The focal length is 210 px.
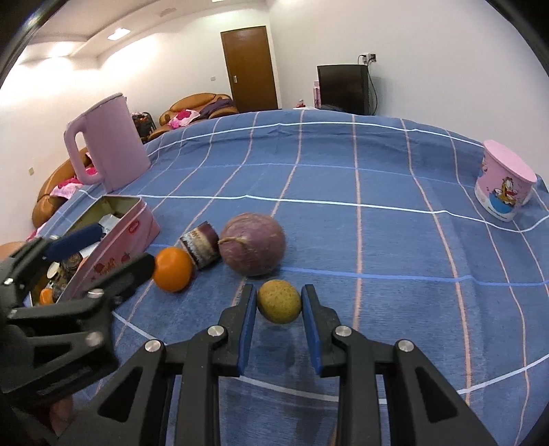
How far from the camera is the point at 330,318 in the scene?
0.09 m

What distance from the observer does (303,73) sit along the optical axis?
7.443 feet

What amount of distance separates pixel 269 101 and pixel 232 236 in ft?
14.94

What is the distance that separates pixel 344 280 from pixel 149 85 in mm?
4707

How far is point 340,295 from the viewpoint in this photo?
144mm

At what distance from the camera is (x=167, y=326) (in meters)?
0.14

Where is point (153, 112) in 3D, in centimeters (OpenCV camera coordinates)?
(-247.3, -247.2, 314.5)

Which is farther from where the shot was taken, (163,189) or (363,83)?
(363,83)

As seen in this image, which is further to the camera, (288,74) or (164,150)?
(288,74)

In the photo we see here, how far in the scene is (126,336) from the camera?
13.1 centimetres

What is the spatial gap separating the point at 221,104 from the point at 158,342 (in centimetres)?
373.4

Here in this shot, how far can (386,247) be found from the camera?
16.8 cm

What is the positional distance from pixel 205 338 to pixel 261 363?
0.06 metres

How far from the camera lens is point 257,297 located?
4.61 inches

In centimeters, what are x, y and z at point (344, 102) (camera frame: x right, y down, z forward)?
(55.9, -111.3, 142.8)

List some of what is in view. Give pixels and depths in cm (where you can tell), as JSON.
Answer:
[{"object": "small yellow-green fruit", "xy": [279, 301], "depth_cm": 10.9}, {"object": "pink cartoon cup", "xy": [504, 185]}, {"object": "small banded jar", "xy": [200, 247], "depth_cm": 16.4}, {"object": "pink kettle", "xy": [110, 143], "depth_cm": 31.8}, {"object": "pink tin", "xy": [113, 239], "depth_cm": 16.9}, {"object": "large purplish round fruit", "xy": [253, 244], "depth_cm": 13.8}]

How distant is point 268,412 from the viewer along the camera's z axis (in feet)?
0.30

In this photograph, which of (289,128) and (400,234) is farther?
(289,128)
